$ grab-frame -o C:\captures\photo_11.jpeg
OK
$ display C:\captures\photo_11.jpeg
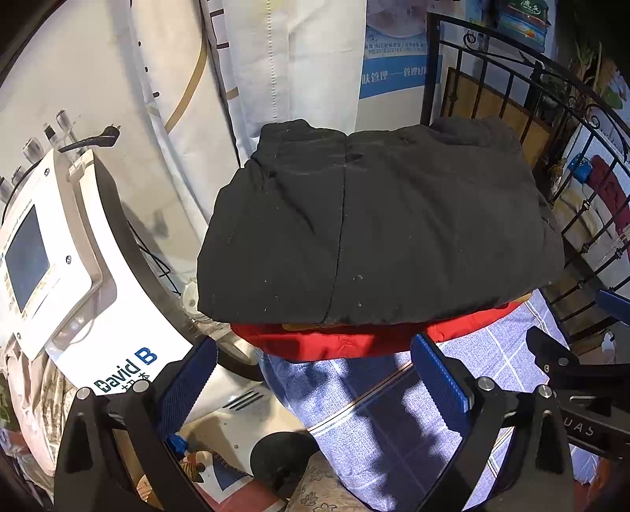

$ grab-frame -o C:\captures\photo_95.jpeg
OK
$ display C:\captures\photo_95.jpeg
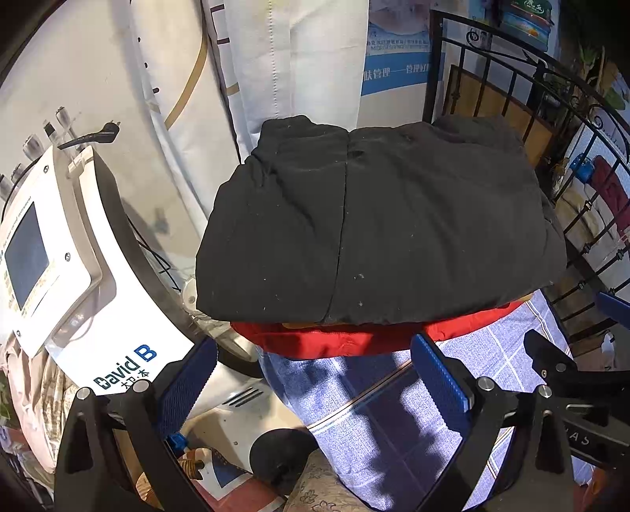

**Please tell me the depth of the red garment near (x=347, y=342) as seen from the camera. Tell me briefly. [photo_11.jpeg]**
Approximately 32.7 cm.

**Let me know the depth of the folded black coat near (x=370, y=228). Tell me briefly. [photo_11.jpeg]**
18.5 cm, roughly.

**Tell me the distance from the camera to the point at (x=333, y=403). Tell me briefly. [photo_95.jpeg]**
Roughly 41.2 cm from the viewpoint.

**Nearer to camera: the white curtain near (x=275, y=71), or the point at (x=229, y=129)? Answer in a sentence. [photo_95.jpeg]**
The white curtain near (x=275, y=71) is nearer the lens.

